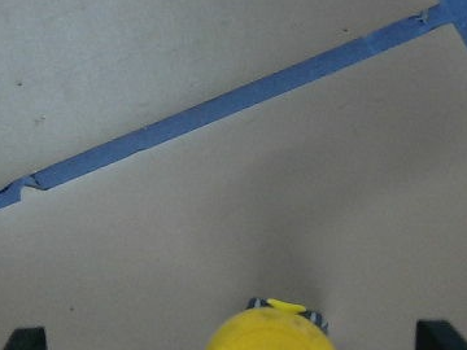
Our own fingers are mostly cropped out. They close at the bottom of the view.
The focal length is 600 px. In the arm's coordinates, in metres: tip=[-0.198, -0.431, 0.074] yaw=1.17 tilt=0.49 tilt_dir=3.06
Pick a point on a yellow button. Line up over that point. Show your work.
Yellow button: pixel (262, 341)
Spot straight below the gripper: (246, 343)
Offset right in the picture ≈ 0.005 m
Offset up in the picture ≈ 0.000 m
Picture right, in the arm's axes = (cos(yaw), sin(yaw)) = (cos(1.17), sin(1.17)) = (0.390, 0.921)
Picture up, in the arm's axes = (-sin(yaw), cos(yaw)) = (-0.921, 0.390)
Move = offset right × picture right + offset up × picture up = 0.005 × (0.390, 0.921) + 0.000 × (-0.921, 0.390) = (0.002, 0.005) m
New position = tip + move = (-0.198, -0.431) + (0.002, 0.005) = (-0.196, -0.426) m
Length of the move = √(0.002² + 0.005²) = 0.005 m
Lined up already (within 0.02 m)? 0.005 < 0.02, so yes
